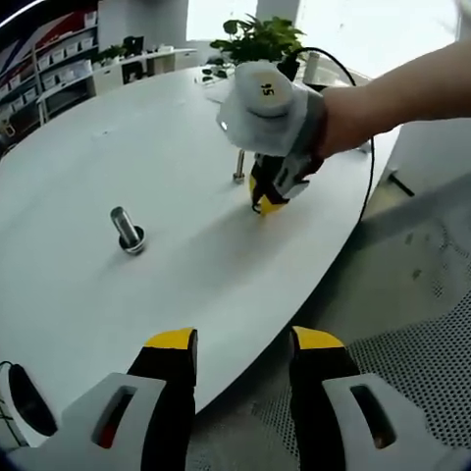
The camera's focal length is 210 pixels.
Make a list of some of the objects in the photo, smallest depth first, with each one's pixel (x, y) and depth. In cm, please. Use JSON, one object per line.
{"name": "silver metal bolt", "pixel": [131, 239], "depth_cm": 22.6}
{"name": "silver metal bolt", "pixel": [238, 177], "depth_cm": 32.4}

